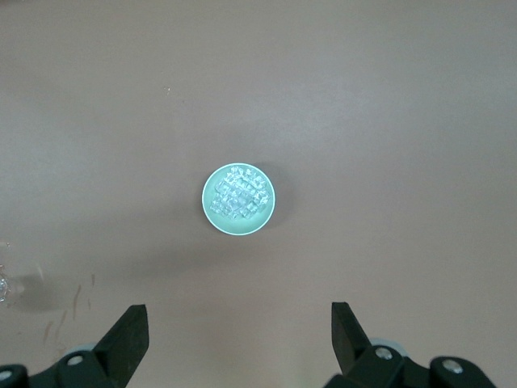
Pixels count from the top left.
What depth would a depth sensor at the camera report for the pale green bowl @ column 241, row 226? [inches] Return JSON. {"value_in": 23.6}
